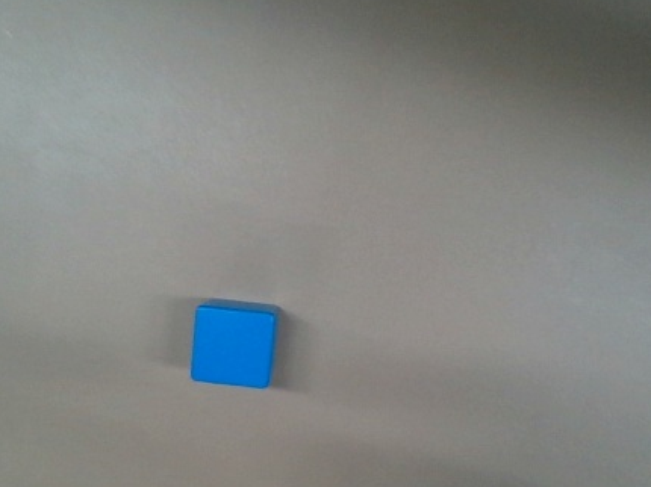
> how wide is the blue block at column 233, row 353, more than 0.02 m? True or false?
true
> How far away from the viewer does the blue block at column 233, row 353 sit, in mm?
Around 368 mm.
